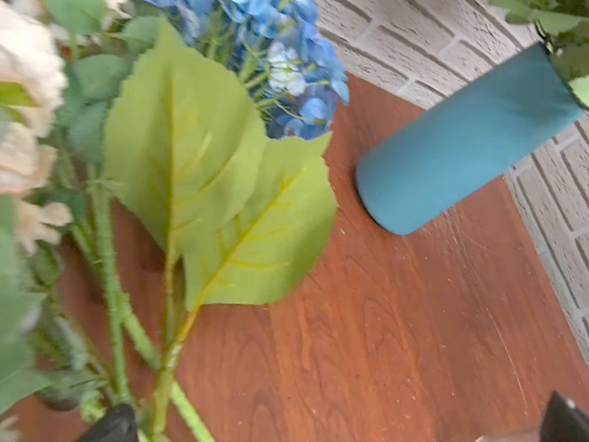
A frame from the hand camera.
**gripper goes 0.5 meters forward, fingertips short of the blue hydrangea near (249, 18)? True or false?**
false

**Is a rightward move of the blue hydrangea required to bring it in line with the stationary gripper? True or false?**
true

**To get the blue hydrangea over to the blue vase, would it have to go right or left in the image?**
right

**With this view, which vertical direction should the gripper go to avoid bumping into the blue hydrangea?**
down

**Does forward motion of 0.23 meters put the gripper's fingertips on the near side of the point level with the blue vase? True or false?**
true

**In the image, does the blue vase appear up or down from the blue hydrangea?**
down

